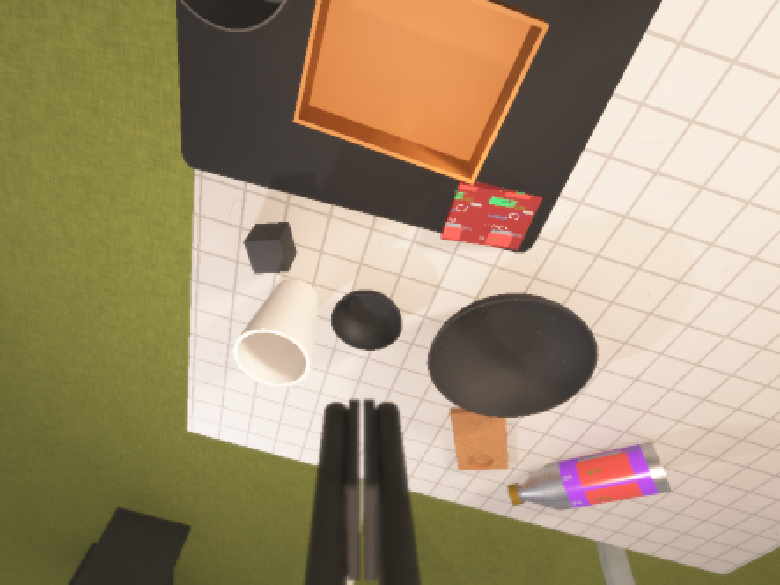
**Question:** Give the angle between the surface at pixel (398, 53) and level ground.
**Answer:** Approx. 0 deg.

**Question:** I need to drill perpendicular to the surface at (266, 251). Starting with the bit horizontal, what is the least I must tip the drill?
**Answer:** Approx. 90 deg.

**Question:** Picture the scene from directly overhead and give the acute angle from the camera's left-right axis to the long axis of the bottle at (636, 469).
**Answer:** Approx. 30 deg.

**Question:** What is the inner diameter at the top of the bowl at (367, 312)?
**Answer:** Approx. 3.1 in.

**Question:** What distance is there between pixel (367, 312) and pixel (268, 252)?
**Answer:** Approx. 5.5 in.

